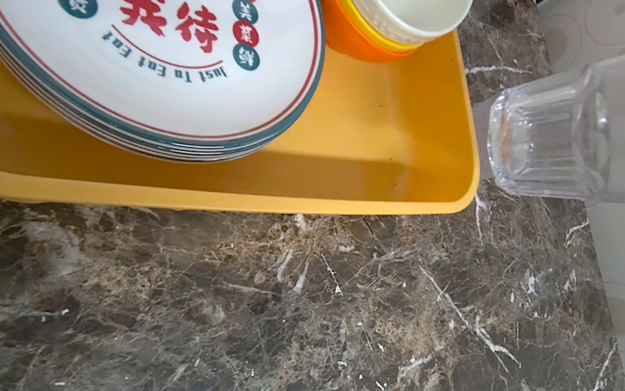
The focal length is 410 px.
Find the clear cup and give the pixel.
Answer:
(574,134)

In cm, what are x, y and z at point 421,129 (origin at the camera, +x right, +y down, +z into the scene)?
(10.2, -5.7, 37.7)

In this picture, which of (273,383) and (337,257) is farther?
(337,257)

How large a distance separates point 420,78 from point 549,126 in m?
0.14

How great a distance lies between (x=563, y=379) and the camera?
0.46 meters

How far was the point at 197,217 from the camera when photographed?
0.27m

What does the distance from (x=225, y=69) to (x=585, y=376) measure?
0.54 meters

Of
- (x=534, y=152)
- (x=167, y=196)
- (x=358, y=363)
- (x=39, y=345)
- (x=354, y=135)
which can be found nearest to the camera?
(x=167, y=196)

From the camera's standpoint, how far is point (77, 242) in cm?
22.6

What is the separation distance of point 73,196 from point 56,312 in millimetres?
82

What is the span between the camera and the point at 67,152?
23.1 cm

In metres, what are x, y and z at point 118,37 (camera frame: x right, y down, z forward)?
(-0.106, -0.081, 0.236)

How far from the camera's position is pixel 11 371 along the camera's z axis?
198 millimetres

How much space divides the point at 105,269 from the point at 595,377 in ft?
1.92

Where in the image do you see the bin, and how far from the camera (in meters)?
[164,193], 0.185 meters

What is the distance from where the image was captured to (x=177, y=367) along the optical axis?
237 millimetres

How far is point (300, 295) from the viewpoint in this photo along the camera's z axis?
29.2 cm

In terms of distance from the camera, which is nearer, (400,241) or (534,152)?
(534,152)

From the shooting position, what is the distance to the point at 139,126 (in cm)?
21.2
